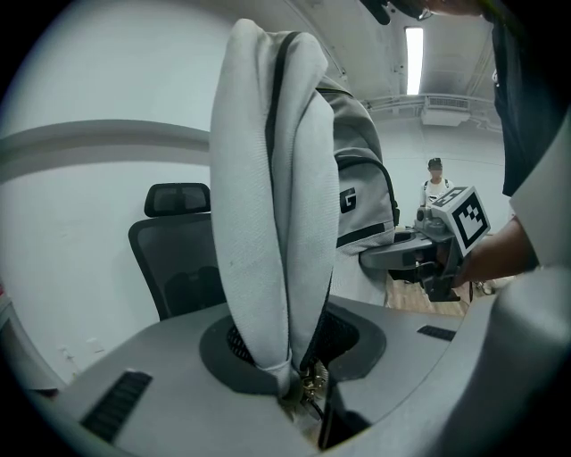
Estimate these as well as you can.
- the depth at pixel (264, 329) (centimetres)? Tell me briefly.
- 6.4 centimetres or so.
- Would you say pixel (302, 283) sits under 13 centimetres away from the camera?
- yes
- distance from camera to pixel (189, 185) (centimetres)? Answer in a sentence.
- I'd estimate 59.4 centimetres.
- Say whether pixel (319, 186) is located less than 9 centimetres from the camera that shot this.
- yes
